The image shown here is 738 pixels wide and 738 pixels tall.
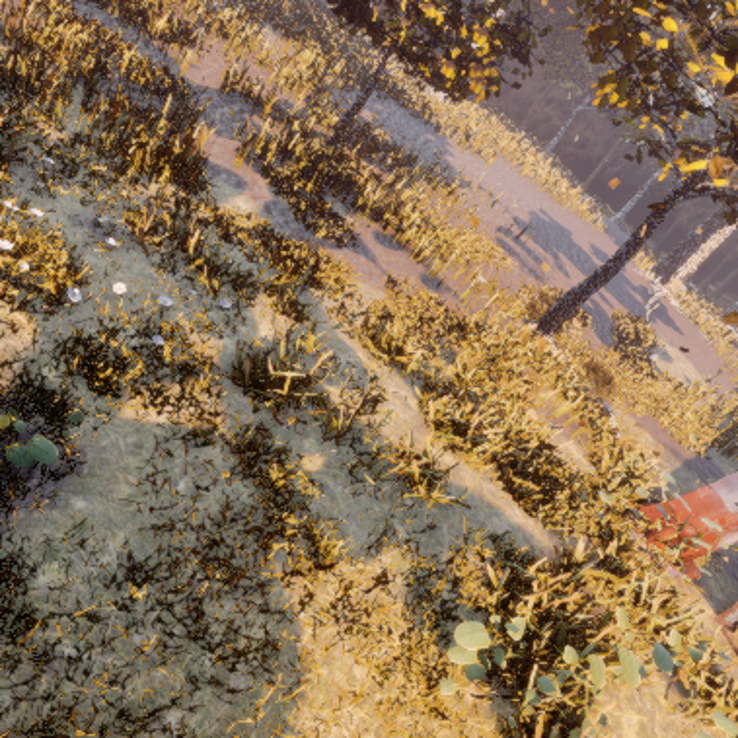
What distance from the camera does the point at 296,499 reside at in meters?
10.1

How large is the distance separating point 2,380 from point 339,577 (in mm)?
5595

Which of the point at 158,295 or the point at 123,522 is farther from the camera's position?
the point at 158,295

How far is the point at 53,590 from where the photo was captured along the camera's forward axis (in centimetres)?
712

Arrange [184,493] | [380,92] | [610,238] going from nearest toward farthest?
[184,493] → [380,92] → [610,238]

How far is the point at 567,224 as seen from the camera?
44.2m

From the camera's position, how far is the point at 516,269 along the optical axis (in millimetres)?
28790

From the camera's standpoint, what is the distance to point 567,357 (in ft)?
78.9

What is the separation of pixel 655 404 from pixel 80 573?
23.1 metres

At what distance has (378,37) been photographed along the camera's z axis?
75.5 ft

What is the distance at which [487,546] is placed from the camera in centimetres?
1205

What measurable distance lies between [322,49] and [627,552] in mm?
32399

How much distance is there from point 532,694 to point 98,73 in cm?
1843

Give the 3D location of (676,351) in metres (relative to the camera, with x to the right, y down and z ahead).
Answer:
(17.11, -1.00, 36.03)

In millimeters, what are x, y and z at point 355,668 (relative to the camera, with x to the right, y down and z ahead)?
(-200, 4018, 8334)

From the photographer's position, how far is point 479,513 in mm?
12706

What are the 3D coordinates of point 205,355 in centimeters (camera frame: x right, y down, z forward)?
(-312, -27, 1163)

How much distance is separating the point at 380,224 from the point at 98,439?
1627 cm

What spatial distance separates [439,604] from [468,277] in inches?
621

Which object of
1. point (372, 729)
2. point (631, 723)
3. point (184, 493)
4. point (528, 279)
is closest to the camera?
point (372, 729)

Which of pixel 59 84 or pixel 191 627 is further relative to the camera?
pixel 59 84

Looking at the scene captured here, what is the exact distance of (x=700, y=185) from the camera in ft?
69.4

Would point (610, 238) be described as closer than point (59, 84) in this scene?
No
